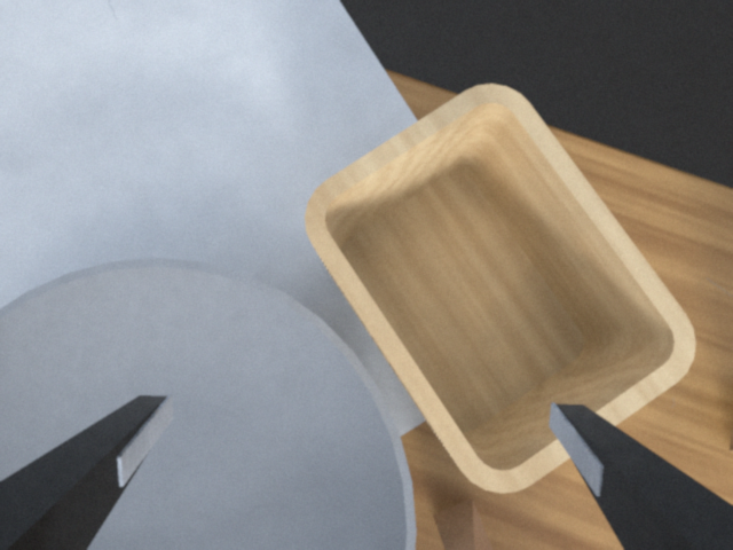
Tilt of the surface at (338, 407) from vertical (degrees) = 42
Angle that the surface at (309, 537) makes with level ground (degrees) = 31
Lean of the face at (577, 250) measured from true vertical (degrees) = 0
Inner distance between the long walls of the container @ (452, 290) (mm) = 66
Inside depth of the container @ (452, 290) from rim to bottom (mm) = 66
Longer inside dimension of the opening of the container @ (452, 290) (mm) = 92
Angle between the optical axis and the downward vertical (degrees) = 7
